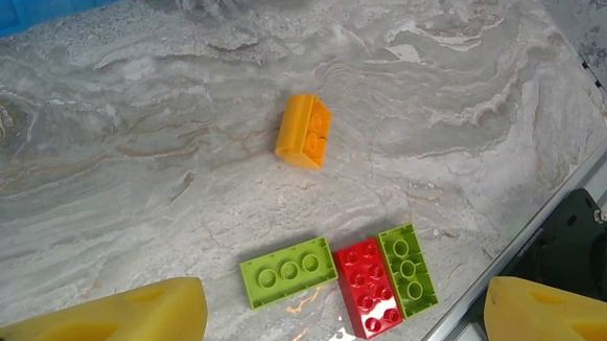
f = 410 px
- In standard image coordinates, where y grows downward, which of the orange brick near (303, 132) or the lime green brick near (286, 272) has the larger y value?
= the lime green brick
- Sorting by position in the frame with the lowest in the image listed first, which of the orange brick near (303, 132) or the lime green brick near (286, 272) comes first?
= the lime green brick
